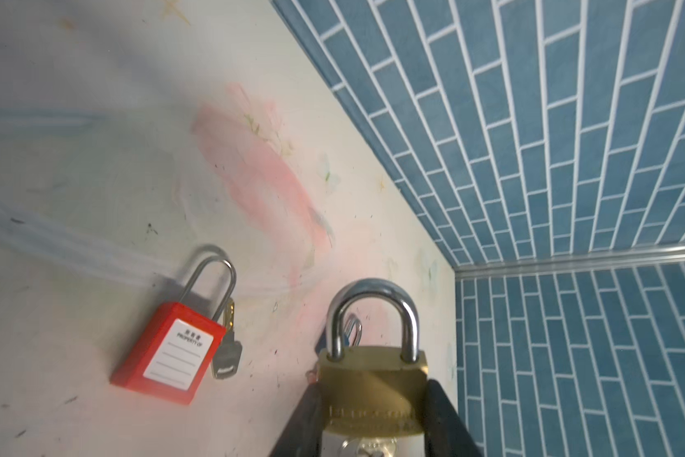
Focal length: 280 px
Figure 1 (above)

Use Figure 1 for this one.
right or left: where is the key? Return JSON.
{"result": "left"}
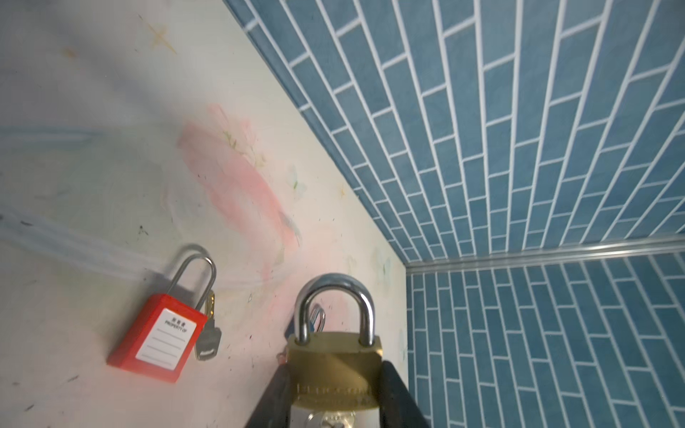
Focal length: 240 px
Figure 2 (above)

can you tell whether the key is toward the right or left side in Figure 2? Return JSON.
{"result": "left"}
